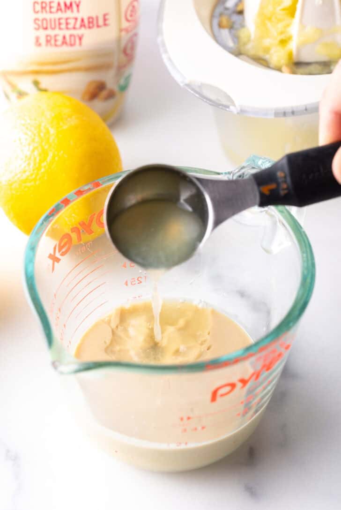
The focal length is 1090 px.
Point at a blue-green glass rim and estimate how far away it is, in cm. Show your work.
Pixel: (174, 368)
Endpoints: (27, 295), (311, 293)
Apparent span = sqrt((311 - 27)**2 + (295 - 293)**2) = 284 px
Physical span ~ 10.1 cm
Distance from the camera = focal length * physical span / apparent span = 1090 * 10.1 / 284 = 38.8 cm
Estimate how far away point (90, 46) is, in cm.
53.0
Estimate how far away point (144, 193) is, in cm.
41.7
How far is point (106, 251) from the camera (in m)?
0.476
